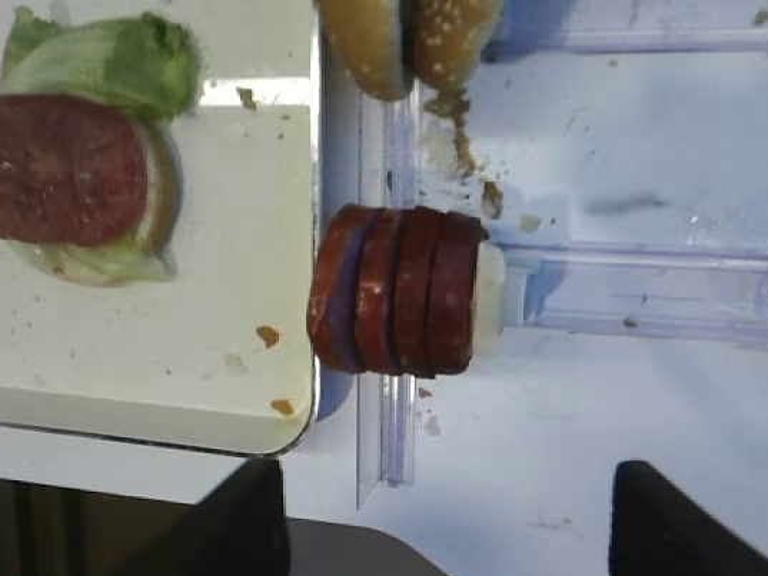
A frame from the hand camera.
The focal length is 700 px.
### Suppose this picture is shown in an ordinary, unmirrored preview. Does the meat patty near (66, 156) appear on the left or right side of the sesame bun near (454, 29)?
left

### In standard image coordinates, where y grows downward, which of the sesame bun or the meat patty has the larger y value?
the meat patty

### Reading the camera's view from left to right, is the gripper reached after the meat patty?
yes

### Suppose a person claims the meat patty is farther from the lens than the sesame bun. Is that person right or wrong?
right

### Which wording, farther from or closer to, turns 'the meat patty is ___ the lens than the sesame bun' into an incorrect statement?
closer to

